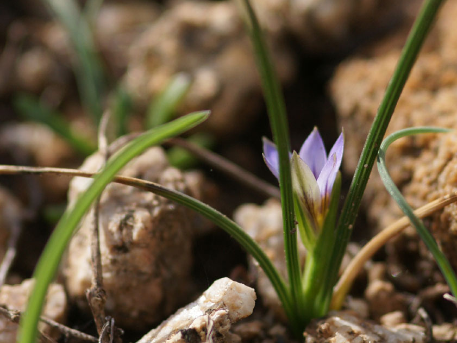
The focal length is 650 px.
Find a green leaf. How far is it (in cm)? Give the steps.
Position in the image: (318, 257)
Opposite edges: (310, 319), (338, 171)
Apparent span = √((338 - 310)² + (319 - 171)²) = 151 px
Real span ≈ 2.2 cm
Distance = focal length × real span / apparent span = 650 × 2.2 / 151 = 9.5 cm
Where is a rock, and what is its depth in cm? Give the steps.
Position in the image: (135, 243)
Opposite edges: (132, 329), (141, 155)
Apparent span = √((141 - 132)² + (329 - 155)²) = 174 px
Real span ≈ 2.8 cm
Distance = focal length × real span / apparent span = 650 × 2.8 / 174 = 10.5 cm
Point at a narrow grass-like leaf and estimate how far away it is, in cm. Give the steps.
Position in the image: (192, 206)
Opposite edges: (0, 164), (290, 297)
Apparent span = √((290 - 0)² + (297 - 164)²) = 319 px
Real span ≈ 4.5 cm
Distance = focal length × real span / apparent span = 650 × 4.5 / 319 = 9.2 cm
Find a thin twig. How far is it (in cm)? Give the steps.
Position in the image: (96, 251)
Opposite edges: (98, 332), (106, 111)
Apparent span = √((106 - 98)² + (332 - 111)²) = 221 px
Real span ≈ 3.3 cm
Distance = focal length × real span / apparent span = 650 × 3.3 / 221 = 9.7 cm
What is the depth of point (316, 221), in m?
0.10
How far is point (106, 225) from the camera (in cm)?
10.4
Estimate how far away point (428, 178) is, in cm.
10.7
